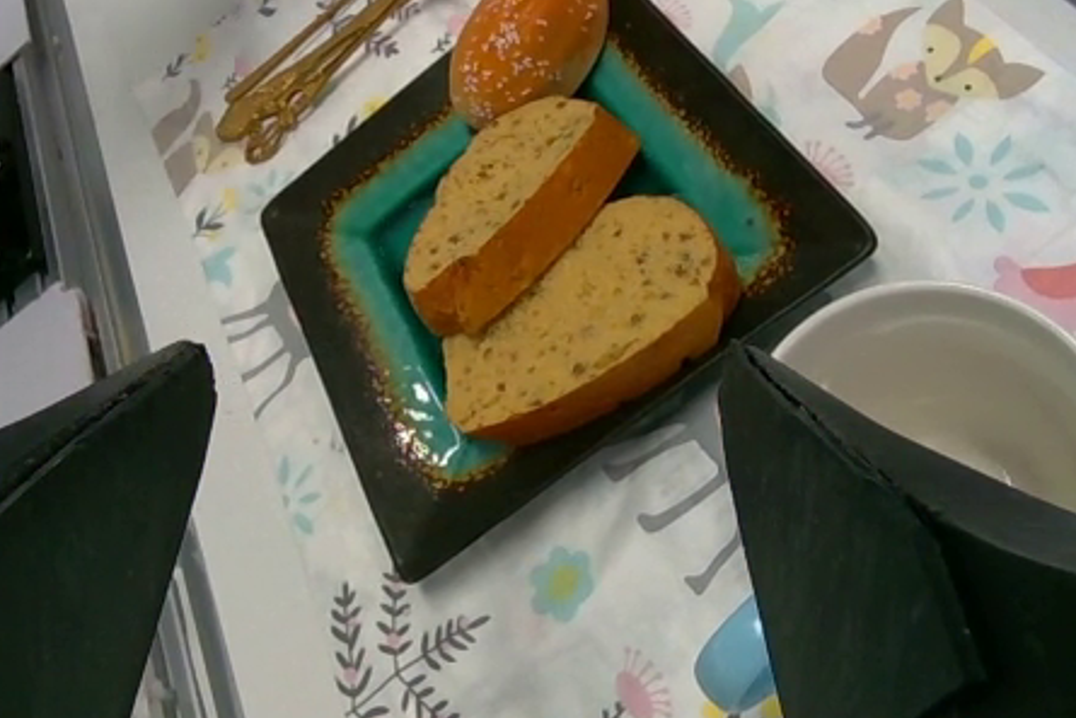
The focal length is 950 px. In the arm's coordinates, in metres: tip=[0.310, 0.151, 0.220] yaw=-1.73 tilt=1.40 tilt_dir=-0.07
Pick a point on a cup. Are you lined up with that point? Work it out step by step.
Cup: pixel (953, 366)
Where the gripper would land if it went straight down: (765, 571)
Gap right in the image: about 0.069 m
Gap up in the image: about 0.030 m
Image right, in the arm's axes = (cos(yaw), sin(yaw)) = (cos(-1.73), sin(-1.73)) = (-0.159, -0.987)
Image up, in the arm's axes = (-sin(yaw), cos(yaw)) = (0.987, -0.159)
Move = gap right * image right + gap up * image up = 0.069 * (-0.159, -0.987) + 0.030 * (0.987, -0.159) = (0.019, -0.073) m
Goal = tip + move = (0.310, 0.151) + (0.019, -0.073) = (0.329, 0.078) m
Length of the move = sqrt(0.019^2 + (-0.073)^2) = 0.075 m
Lined up (within 0.02 m)? 0.075 >= 0.02, so no
